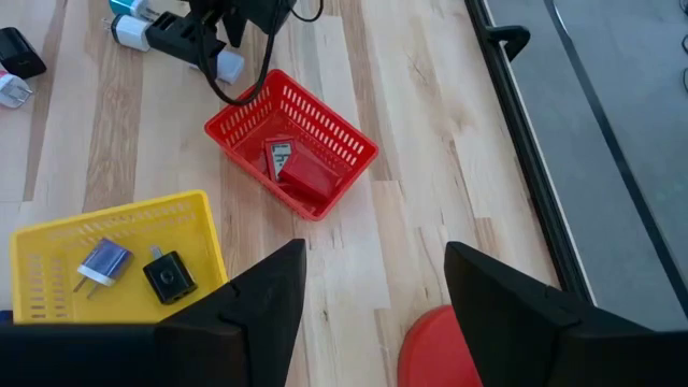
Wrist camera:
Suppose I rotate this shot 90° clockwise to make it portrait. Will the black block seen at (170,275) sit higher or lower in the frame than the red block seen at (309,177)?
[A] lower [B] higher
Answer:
B
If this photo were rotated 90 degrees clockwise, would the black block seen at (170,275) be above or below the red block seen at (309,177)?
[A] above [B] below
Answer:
A
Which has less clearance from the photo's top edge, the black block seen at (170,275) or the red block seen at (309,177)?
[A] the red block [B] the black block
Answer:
A
